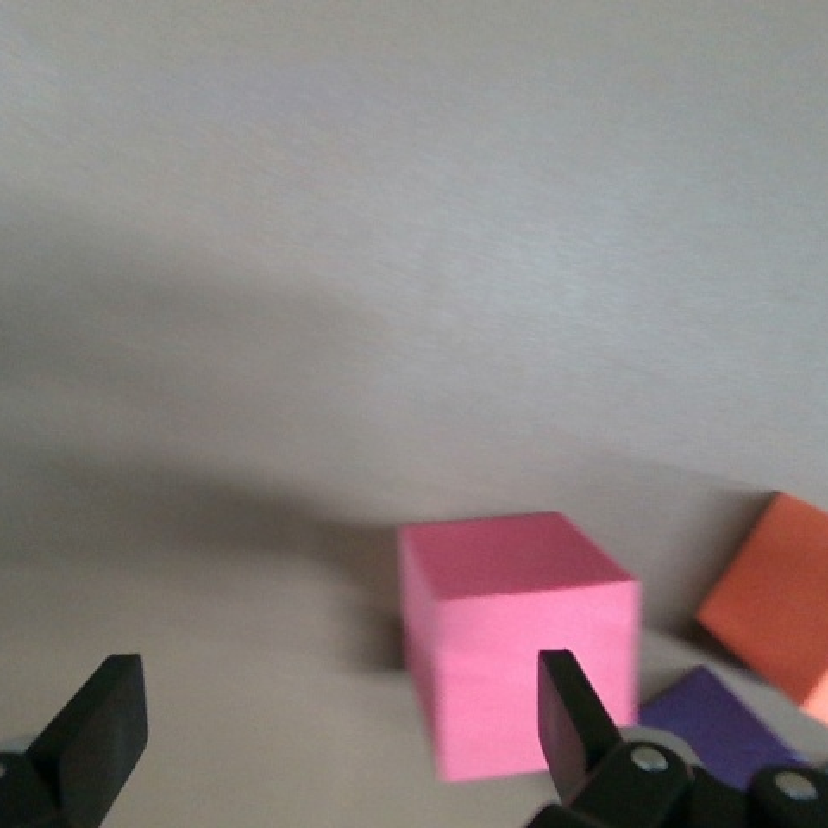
If a crop box centered on the orange block near (x=821, y=602) were slid until it was centered on the pink block near (x=499, y=590), would it slide left or right? left
If you had to point to where the orange block near (x=821, y=602) isn't, would you point left or right of centre? left
Turn this picture through a half turn: is the purple block near (x=696, y=708) then on the right or left of it? left
If this photo were mirrored by mistake, on which side of the purple block near (x=696, y=708) would the pink block near (x=499, y=590) appear, left or right? right
